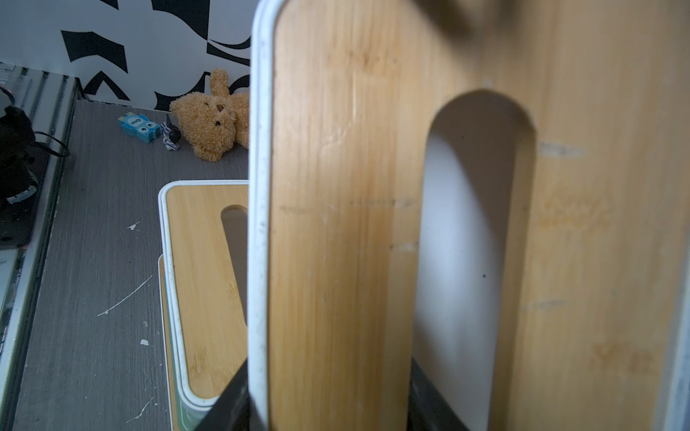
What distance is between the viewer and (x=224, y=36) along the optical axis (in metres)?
0.59

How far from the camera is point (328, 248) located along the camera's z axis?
0.202 feet

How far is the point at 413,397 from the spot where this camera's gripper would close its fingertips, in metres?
0.04

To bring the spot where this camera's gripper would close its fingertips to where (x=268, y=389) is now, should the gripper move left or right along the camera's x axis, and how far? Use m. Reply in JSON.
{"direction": "left", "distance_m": 0.017}

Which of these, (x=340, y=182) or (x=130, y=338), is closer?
(x=340, y=182)

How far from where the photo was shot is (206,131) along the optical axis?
1.811 feet

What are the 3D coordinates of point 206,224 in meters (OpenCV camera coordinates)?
(-0.116, 0.006, 0.223)

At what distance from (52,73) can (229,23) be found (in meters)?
0.40

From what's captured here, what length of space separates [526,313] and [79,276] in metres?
0.53

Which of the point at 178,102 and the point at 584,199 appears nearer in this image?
the point at 584,199

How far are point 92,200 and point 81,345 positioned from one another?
0.23 metres

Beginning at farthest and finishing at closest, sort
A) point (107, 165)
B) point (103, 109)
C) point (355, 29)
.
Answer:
point (103, 109) → point (107, 165) → point (355, 29)

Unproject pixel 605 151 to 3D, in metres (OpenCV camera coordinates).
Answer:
(0.076, -0.017, 0.067)

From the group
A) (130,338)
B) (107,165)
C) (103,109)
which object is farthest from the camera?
(103,109)

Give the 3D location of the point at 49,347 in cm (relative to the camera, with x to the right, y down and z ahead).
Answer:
(-36.4, 15.6, 31.0)

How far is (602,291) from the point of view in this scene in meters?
0.07

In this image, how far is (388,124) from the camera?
0.201 ft

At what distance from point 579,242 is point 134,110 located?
775 millimetres

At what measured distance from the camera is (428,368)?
12.6cm

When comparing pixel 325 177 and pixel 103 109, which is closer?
pixel 325 177

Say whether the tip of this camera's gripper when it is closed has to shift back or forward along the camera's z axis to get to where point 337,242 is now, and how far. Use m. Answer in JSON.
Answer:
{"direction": "back", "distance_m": 0.033}

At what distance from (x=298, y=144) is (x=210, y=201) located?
210 millimetres

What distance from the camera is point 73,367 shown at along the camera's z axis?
0.31 metres

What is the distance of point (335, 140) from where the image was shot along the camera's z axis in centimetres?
6.2

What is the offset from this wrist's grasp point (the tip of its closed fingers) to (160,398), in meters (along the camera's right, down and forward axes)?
(-0.232, 0.177, 0.230)

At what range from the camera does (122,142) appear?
1.708 ft
